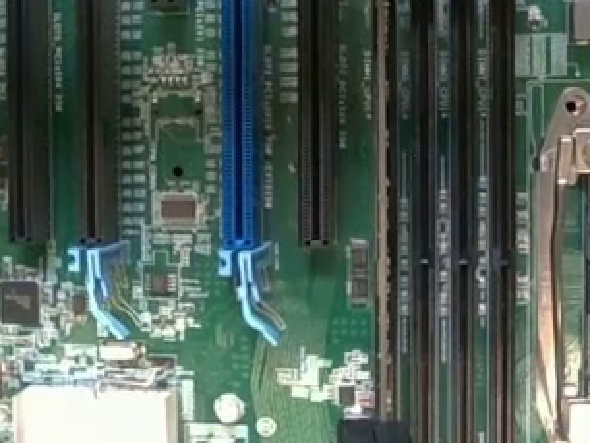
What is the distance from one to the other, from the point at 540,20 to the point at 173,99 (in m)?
0.10

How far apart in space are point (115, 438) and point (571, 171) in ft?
0.47

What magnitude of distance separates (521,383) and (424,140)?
2.74 inches

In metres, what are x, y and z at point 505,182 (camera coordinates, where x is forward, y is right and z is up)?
(0.199, 0.056, 0.010)

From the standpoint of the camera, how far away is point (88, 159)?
0.21 m

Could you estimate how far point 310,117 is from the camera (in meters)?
0.20

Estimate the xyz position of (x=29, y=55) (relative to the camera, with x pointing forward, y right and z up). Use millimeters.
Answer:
(208, -73, 46)

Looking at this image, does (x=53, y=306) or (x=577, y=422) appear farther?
(x=53, y=306)

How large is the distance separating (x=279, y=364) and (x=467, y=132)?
82 mm

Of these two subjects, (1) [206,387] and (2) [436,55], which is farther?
(1) [206,387]

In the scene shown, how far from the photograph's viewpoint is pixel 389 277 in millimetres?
206

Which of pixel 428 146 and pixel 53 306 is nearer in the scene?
pixel 428 146

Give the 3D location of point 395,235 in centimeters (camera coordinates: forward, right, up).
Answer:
(20.5, 2.7, -0.3)

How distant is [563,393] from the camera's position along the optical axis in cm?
20.2

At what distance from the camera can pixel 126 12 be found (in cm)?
21.2

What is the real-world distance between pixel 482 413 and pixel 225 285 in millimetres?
77

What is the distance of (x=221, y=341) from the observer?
0.22 metres

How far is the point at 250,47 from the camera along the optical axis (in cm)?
19.9

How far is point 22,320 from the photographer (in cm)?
22.4

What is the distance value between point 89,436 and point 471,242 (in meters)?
0.12

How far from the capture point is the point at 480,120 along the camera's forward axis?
199mm
